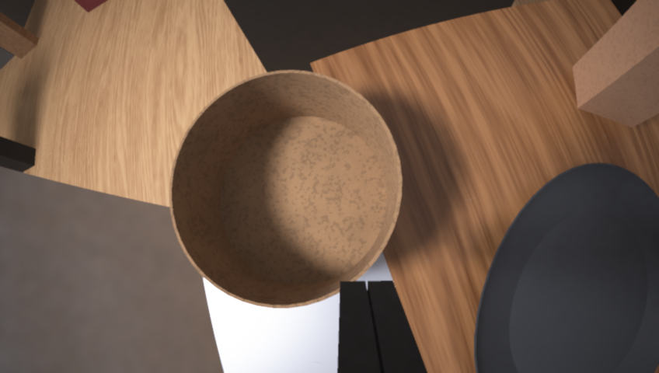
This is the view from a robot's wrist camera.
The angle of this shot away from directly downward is 12 degrees.
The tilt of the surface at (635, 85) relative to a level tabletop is 90 degrees.
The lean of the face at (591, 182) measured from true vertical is 61 degrees.
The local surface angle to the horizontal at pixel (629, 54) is 90 degrees.
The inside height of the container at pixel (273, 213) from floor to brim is 6.1 cm.
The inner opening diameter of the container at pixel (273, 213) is 12.6 cm.
